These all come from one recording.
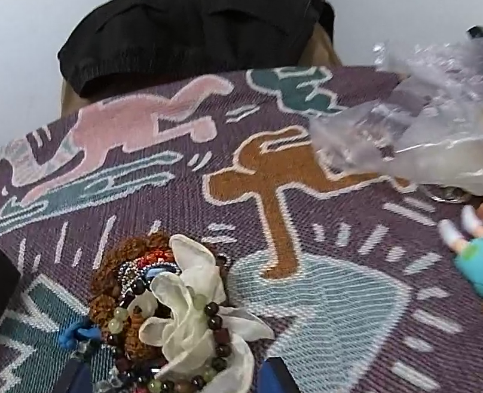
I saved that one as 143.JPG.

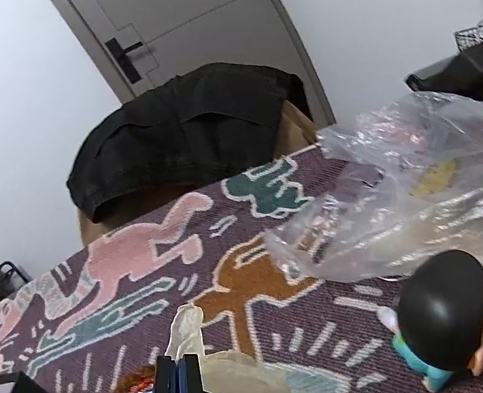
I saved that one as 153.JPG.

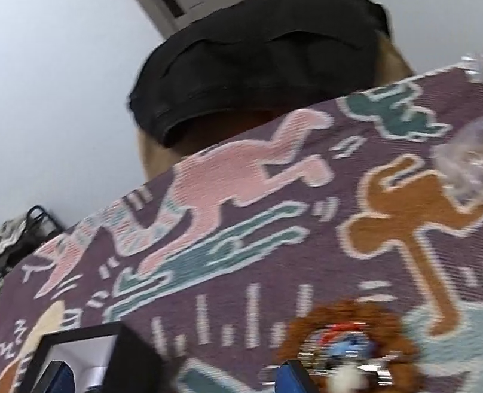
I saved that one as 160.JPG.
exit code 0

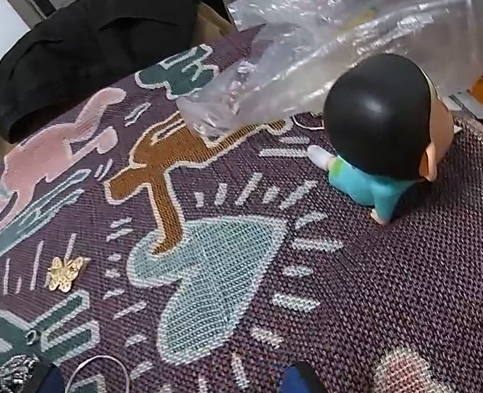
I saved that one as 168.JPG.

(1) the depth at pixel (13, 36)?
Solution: 129.9 cm
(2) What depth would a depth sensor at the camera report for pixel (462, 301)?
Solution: 15.0 cm
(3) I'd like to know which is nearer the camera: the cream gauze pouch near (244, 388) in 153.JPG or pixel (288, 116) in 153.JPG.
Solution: the cream gauze pouch near (244, 388) in 153.JPG
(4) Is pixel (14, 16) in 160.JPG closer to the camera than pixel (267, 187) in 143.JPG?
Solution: no
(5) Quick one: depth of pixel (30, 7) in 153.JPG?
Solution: 133.5 cm
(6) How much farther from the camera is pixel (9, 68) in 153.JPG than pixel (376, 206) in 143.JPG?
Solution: 115.2 cm
